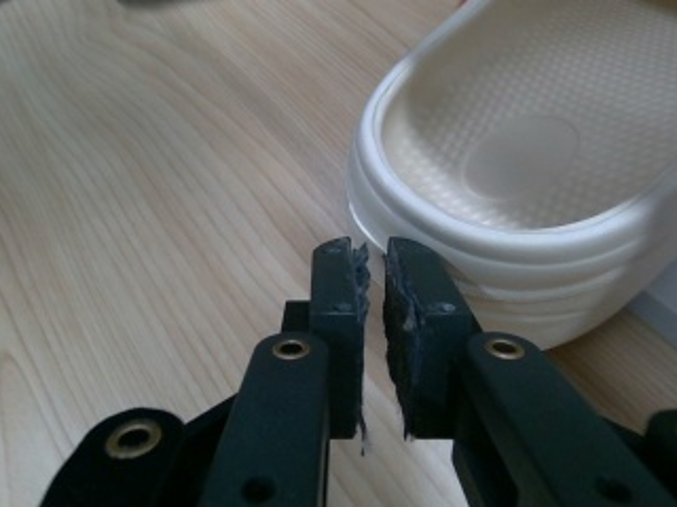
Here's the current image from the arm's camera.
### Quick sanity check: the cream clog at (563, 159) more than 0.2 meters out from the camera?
No.

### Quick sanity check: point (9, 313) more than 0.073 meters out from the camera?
Yes.

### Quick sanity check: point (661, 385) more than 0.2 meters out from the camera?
No.

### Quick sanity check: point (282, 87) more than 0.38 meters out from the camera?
No.

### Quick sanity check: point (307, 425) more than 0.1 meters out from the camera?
No.

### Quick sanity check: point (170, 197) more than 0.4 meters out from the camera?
No.

